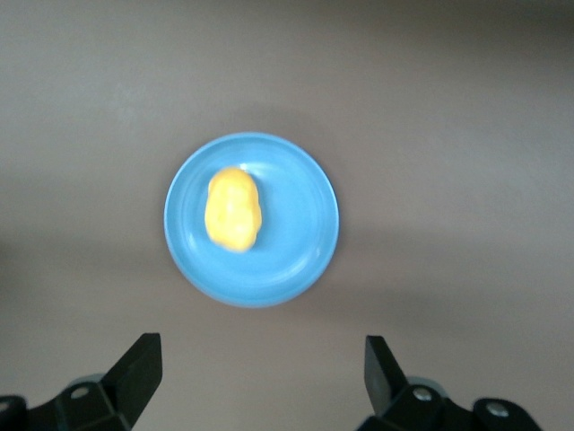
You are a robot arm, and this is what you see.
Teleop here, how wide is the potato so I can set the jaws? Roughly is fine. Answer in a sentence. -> That'd be about 59 mm.
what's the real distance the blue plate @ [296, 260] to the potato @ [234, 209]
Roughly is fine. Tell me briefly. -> ~103 mm
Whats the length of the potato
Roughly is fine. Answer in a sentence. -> It comes to about 91 mm.
